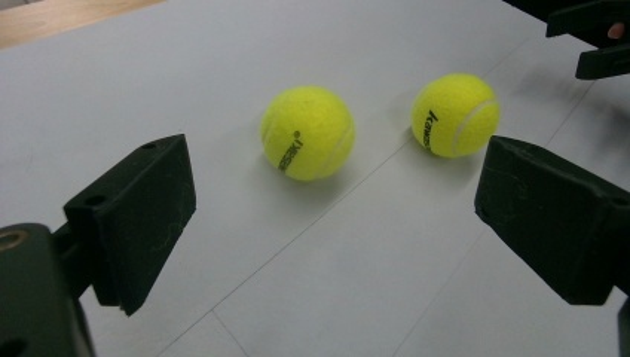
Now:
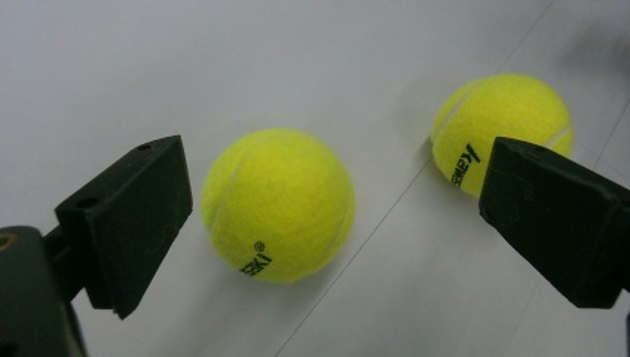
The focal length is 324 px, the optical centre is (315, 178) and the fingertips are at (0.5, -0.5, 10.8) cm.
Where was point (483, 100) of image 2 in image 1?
[439, 85]
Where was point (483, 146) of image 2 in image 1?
[438, 109]
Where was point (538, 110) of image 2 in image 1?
[470, 87]
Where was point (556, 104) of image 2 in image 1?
[483, 86]
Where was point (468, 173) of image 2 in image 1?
[432, 131]
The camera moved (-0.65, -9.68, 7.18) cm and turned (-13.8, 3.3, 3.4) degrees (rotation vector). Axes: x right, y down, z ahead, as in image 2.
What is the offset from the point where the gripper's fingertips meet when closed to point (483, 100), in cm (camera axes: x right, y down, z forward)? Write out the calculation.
In image 1: (439, 85)
Lens distortion: small
With the camera's turn undone = (439, 85) rotated by (13.8, -3.3, -3.4) degrees = (422, -12)
Shift in y = -12 − 100 = -112 px
Pixels from centre = -12 − 178 = -190 px
Depth = (focal length × move down − pixels from centre × move ahead) ÷ shift = (324 × (-9.68) − (-190) × 7.18) ÷ (-112) = (-3136.32 − (-1364.2)) ÷ (-112) = -1772.12 ÷ (-112) = 15.8 cm
Right of the camera ≈ 8.3 cm
Down from the camera ≈ -3.9 cm
From the fingertips = (right, down, depth) − fingertips = (8.3, -3.9, 15.8) − (0.5, -0.5, 10.8) = (7.8, -3.4, 5.0) cm
Is that point where the fingertips would close? no
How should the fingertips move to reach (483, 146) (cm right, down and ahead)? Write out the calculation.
In image 1: (438, 109)
Lens distortion: small
With the camera's turn undone = (438, 109) rotated by (13.8, -3.3, -3.4) degrees = (420, 16)
Shift in y = 16 − 146 = -130 px
Pixels from centre = 16 − 178 = -162 px
Depth = (focal length × move down − pixels from centre × move ahead) ÷ shift = (324 × (-9.68) − (-162) × 7.18) ÷ (-130) = (-3136.32 − (-1163.16)) ÷ (-130) = -1973.16 ÷ (-130) = 15.2 cm
Right of the camera = (x − centre x) × depth ÷ focal length = (483 − 315) × 15.2 ÷ 324 = 7.9 cm
Down from the camera = (y − centre y) × depth ÷ focal length = (146 − 178) × 15.2 ÷ 324 = -1.5 cm
From the fingertips = (right, down, depth) − fingertips = (7.9, -1.5, 15.2) − (0.5, -0.5, 10.8) = (7.4, -1.0, 4.4) cm
Is that point where the fingertips would close? no
